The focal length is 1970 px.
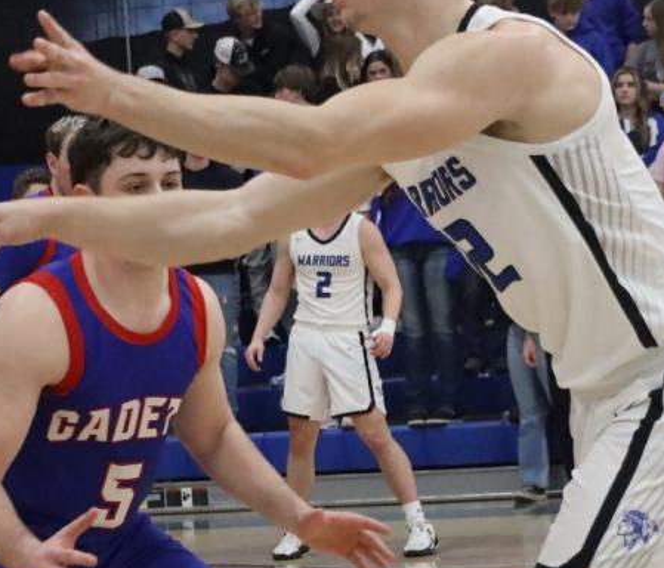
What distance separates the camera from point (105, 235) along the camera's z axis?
300cm

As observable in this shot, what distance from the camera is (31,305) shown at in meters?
3.68

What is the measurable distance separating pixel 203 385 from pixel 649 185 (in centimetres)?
120

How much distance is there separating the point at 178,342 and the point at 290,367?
5.53m

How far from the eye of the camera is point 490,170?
2.97 m

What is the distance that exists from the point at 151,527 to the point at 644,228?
1355 millimetres

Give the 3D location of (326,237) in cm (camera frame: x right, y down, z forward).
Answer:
(-3, -22, 921)

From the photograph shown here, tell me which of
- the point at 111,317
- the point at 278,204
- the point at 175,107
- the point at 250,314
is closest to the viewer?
the point at 175,107

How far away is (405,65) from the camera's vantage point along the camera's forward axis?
10.3 ft

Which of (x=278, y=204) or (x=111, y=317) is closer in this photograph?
(x=278, y=204)

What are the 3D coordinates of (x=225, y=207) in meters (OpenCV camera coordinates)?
(-0.17, -0.12, 3.14)

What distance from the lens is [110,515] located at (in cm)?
379

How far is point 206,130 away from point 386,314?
6.49 metres

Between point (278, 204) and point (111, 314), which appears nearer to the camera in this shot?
point (278, 204)

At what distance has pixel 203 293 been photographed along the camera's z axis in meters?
3.98

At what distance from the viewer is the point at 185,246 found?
3.07 meters

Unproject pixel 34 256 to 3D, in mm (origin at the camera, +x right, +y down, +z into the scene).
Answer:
(-850, -78, 5622)

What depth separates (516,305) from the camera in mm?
3127

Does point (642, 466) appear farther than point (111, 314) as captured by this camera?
No

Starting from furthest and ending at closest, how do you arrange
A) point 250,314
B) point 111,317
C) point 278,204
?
point 250,314 > point 111,317 > point 278,204

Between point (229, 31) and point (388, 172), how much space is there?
12.1m

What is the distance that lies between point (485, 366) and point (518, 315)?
9.40 metres

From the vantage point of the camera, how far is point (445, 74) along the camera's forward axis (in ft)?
9.15
